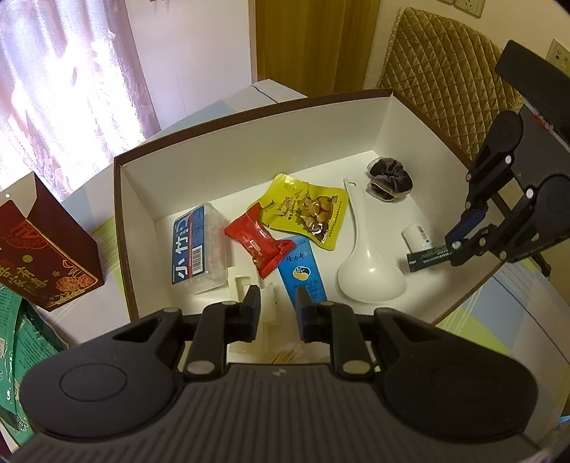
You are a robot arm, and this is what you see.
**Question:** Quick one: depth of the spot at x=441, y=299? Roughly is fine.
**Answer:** 0.26 m

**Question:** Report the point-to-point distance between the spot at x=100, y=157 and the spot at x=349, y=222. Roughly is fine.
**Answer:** 1.32 m

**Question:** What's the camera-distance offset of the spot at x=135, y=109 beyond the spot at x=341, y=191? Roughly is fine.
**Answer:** 0.76 m

